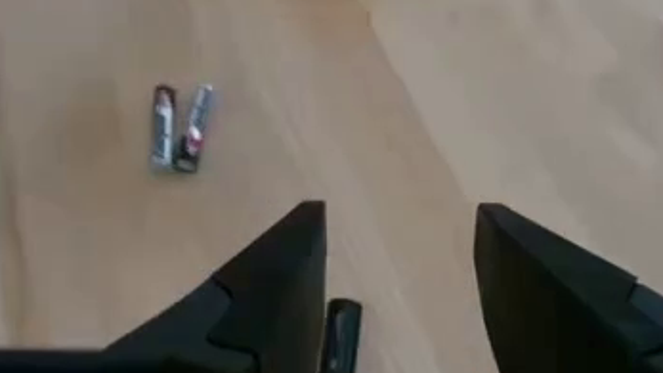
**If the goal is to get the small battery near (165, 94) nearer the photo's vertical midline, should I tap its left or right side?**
left

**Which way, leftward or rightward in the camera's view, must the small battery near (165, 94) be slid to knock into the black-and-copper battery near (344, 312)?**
rightward

